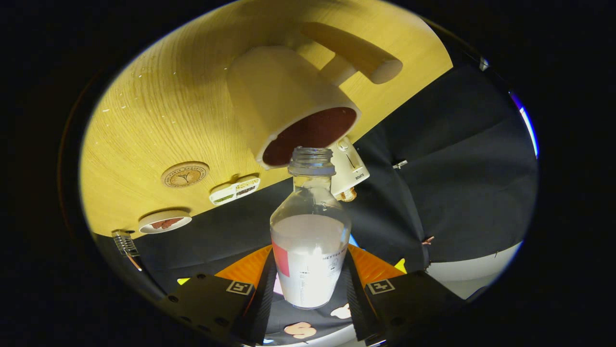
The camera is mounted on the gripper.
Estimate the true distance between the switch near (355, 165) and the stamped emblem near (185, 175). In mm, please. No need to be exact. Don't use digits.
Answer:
four hundred twenty-three millimetres
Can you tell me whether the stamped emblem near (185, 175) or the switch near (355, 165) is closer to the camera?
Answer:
the stamped emblem
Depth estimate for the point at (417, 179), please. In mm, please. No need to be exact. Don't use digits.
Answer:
nine hundred forty-two millimetres
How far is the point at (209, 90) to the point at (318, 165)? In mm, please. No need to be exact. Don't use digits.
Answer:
one hundred forty millimetres
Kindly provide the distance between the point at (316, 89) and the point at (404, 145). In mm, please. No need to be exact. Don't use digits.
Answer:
one thousand seventy-four millimetres
